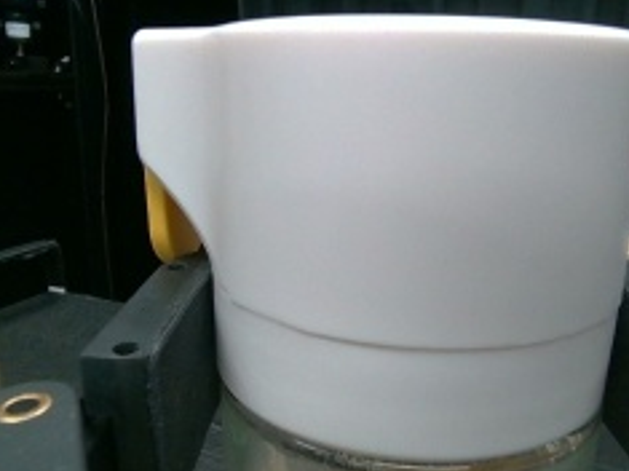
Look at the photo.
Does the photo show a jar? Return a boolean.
True
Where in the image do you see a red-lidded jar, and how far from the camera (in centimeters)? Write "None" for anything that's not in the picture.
None
